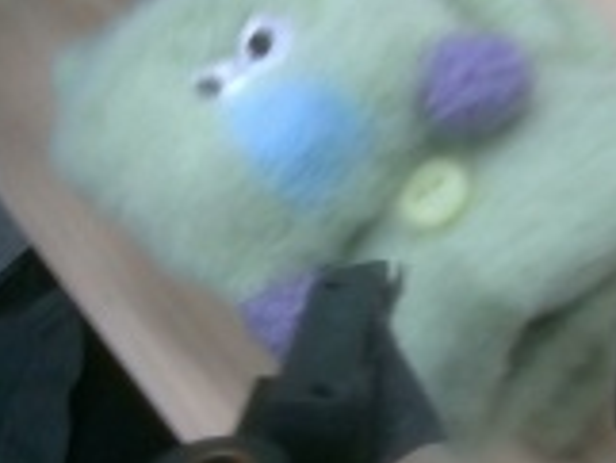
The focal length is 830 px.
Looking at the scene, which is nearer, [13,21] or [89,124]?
[89,124]

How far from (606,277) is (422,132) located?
36 mm

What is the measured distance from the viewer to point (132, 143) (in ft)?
0.45

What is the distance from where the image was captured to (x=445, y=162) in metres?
0.11

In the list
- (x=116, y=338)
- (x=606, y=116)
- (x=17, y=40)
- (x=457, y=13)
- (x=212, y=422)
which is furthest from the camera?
(x=17, y=40)

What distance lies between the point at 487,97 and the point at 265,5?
0.04 m

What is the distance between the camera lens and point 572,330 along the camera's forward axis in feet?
0.34

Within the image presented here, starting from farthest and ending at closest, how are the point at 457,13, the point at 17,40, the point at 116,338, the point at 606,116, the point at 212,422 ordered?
the point at 17,40 → the point at 116,338 → the point at 212,422 → the point at 457,13 → the point at 606,116

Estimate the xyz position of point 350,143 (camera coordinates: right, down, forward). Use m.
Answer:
(0.006, -0.013, 0.121)

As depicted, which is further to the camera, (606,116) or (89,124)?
(89,124)

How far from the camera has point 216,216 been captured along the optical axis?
0.13 meters

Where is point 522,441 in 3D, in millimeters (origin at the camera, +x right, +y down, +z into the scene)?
(36, 35, 135)

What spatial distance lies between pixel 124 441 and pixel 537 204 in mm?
199

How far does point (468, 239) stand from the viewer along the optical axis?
0.329ft

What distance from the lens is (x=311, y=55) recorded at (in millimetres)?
126

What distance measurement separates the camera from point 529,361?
0.361 feet

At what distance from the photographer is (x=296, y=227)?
0.12m

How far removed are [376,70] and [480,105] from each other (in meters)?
0.02

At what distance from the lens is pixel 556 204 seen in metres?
0.09

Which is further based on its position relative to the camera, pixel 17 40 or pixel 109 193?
pixel 17 40

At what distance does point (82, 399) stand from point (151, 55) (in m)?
0.17

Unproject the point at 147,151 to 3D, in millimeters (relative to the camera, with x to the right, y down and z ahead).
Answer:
(-24, -12, 135)
